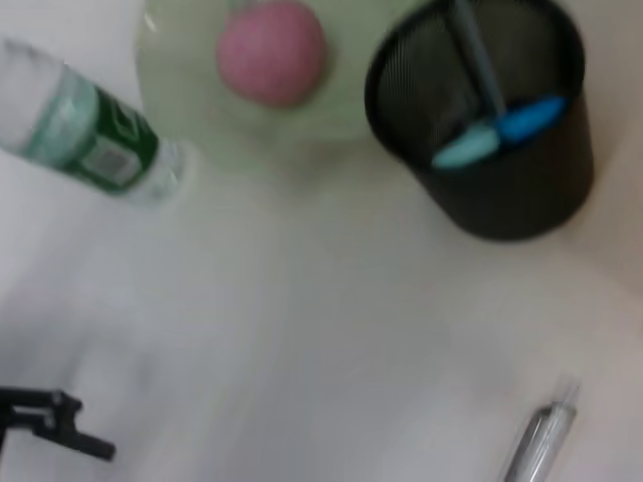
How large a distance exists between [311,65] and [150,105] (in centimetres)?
10.3

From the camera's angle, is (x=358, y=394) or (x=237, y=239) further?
(x=237, y=239)

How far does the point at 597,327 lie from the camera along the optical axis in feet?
0.924

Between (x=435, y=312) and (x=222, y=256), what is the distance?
0.143 metres

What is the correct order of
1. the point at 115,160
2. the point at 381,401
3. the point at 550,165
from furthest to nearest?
the point at 115,160, the point at 381,401, the point at 550,165

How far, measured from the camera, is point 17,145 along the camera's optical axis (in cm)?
33.2

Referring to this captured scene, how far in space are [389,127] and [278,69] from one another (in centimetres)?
12.0

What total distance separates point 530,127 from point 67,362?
1.085 feet

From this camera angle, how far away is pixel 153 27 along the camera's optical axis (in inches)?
15.48

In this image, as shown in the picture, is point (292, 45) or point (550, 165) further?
point (292, 45)

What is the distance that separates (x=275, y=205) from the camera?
37.8cm

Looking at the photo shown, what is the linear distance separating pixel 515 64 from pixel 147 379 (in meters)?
0.278

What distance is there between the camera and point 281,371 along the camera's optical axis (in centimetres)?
34.3

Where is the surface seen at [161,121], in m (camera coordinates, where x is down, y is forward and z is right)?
(-0.074, 0.371, -0.101)

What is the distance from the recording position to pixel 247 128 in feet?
1.260

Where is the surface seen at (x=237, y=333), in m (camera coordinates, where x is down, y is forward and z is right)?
(0.055, 0.362, -0.054)

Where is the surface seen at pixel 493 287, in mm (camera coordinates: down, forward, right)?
(23, 306, 83)

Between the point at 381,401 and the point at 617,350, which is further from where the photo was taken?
the point at 381,401

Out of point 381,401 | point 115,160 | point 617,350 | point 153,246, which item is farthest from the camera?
point 153,246

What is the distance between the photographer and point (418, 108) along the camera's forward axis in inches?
11.06

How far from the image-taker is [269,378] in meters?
0.345

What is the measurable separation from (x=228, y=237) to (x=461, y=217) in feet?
0.520

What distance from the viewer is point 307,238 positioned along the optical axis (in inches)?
14.21
